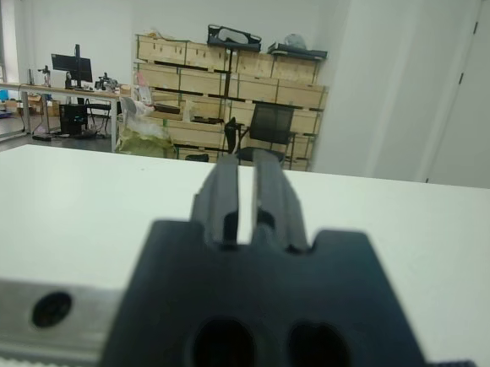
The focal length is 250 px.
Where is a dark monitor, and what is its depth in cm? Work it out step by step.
Location: (63, 63)
Edge pixels: (52, 64), (90, 70)
Size in pixels = √((90 - 52)² + (70 - 64)²) = 38 px
Physical size ≈ 47.1 cm
Distance from the camera = focal length × physical size / size in pixels = 250 × 47.1 / 38 = 309.9 cm
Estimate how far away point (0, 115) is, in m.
3.667
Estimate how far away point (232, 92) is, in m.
2.674
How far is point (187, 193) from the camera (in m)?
0.439
